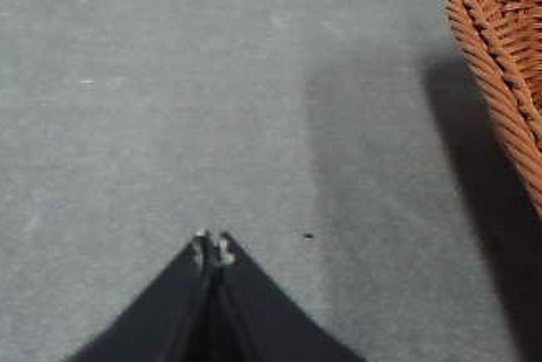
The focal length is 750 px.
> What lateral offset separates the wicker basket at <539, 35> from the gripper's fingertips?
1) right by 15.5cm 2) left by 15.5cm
1) right by 15.5cm
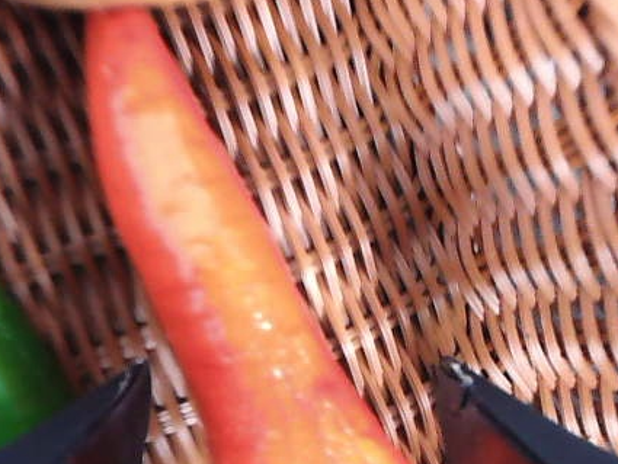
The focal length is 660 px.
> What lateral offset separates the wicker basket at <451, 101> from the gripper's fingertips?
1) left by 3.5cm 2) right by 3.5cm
2) right by 3.5cm
